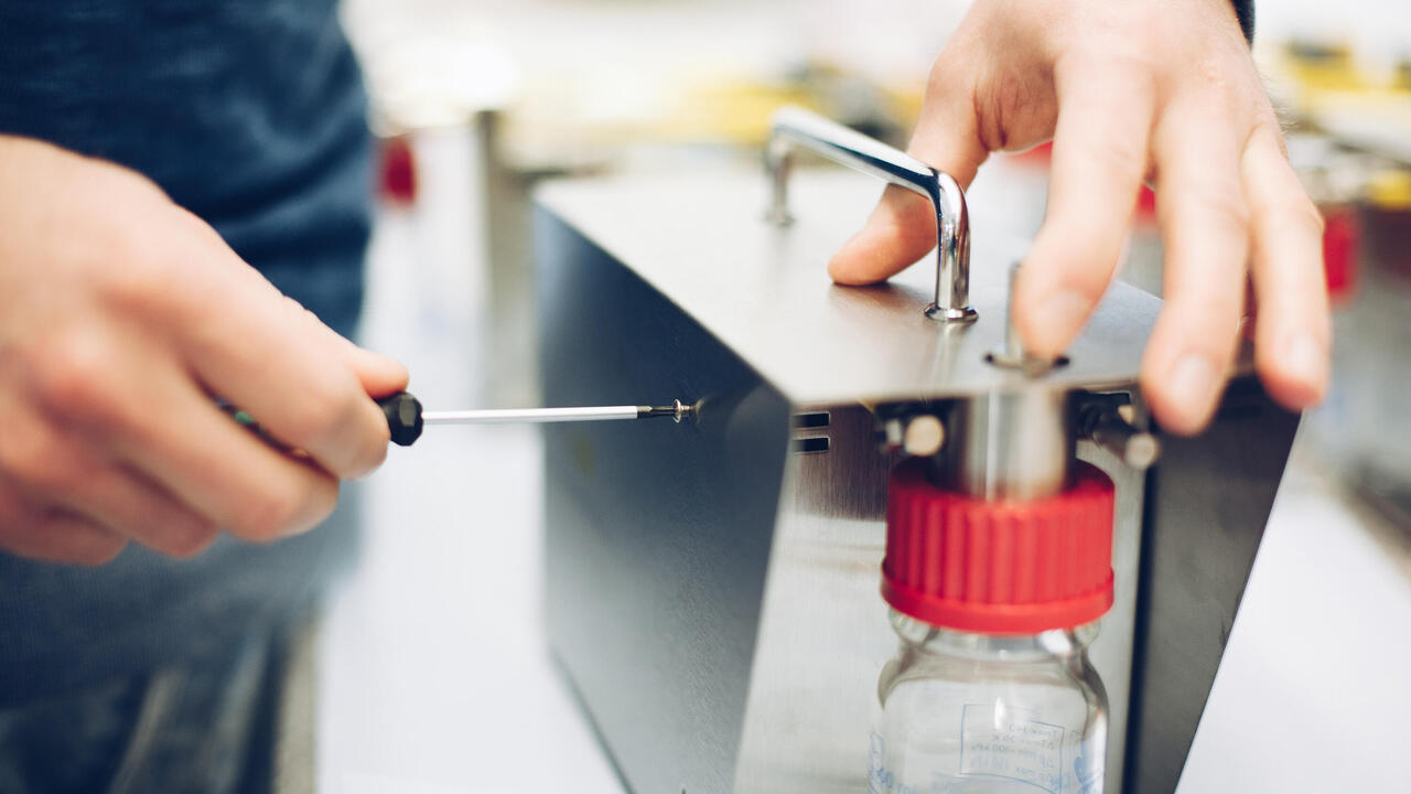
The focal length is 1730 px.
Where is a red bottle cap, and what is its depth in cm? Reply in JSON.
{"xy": [998, 556], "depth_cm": 40.4}
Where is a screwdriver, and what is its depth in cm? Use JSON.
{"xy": [415, 417], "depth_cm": 43.9}
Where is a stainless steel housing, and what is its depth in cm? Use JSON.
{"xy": [800, 483], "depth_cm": 42.7}
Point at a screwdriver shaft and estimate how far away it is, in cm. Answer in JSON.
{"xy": [535, 415], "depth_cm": 45.3}
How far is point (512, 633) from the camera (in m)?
0.621
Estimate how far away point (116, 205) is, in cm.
40.8
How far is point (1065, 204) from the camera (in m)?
0.412
